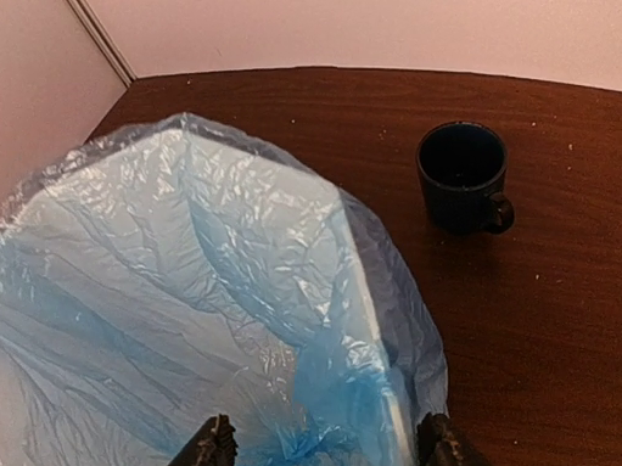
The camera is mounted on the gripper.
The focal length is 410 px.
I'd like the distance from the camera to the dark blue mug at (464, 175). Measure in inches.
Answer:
16.9 inches
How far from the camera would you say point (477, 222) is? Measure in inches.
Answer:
15.4 inches
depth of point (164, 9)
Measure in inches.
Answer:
26.5 inches
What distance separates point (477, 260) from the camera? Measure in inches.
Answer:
15.6 inches
